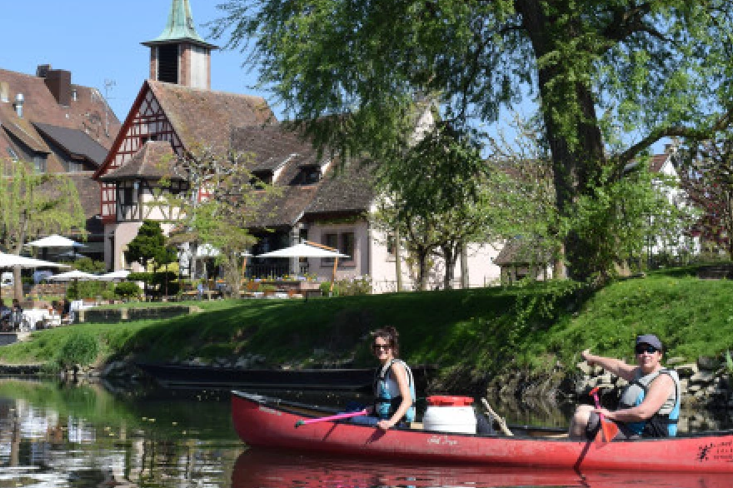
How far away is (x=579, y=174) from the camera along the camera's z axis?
26.2 m

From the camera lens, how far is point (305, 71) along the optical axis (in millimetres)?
25495

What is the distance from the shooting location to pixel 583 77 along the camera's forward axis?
24202 millimetres

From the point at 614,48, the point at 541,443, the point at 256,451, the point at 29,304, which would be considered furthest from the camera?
the point at 29,304

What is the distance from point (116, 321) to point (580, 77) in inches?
836

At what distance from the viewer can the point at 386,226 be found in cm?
4978

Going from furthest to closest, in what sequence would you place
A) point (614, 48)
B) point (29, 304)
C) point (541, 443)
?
point (29, 304), point (614, 48), point (541, 443)

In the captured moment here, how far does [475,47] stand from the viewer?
28043mm

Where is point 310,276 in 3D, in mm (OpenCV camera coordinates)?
(-2284, 1302, 51907)

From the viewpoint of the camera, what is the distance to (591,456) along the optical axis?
14224 mm

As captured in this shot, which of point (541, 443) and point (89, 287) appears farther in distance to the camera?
point (89, 287)

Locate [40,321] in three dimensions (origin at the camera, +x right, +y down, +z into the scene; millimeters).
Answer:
(-11076, 2617, 43402)

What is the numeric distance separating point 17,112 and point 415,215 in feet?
166

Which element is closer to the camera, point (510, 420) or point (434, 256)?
point (510, 420)

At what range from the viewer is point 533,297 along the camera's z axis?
1080 inches

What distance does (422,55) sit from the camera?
2643cm

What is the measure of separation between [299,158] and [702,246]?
18342mm

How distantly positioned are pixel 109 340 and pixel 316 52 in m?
15.6

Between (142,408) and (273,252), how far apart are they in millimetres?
22173

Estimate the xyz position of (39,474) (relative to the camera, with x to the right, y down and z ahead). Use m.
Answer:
(-3.82, 2.69, 14.92)

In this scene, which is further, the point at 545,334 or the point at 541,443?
the point at 545,334

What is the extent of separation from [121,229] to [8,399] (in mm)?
33281

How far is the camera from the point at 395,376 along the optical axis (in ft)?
50.9
